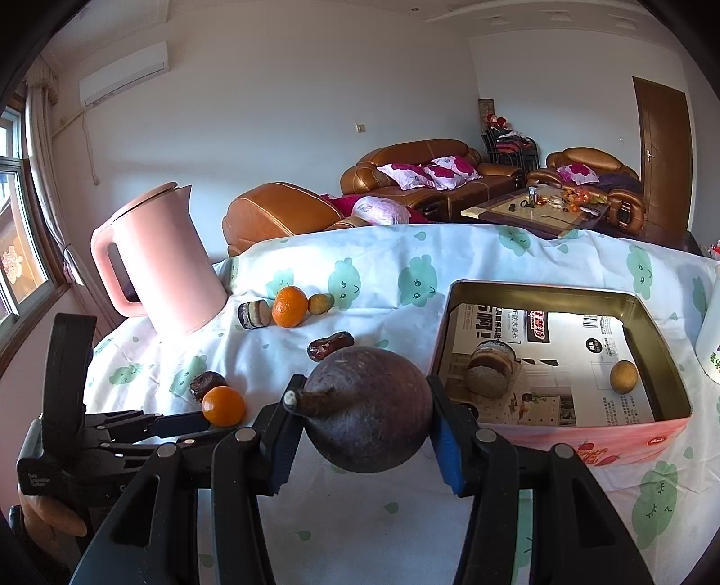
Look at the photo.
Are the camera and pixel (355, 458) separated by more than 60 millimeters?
yes
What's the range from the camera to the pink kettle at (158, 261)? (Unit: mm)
299 millimeters
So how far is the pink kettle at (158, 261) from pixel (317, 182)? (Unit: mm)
2401 millimeters
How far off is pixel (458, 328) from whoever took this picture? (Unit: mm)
249 millimeters
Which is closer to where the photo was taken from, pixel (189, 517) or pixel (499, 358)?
pixel (189, 517)
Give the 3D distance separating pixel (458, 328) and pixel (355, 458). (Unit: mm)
192 millimeters
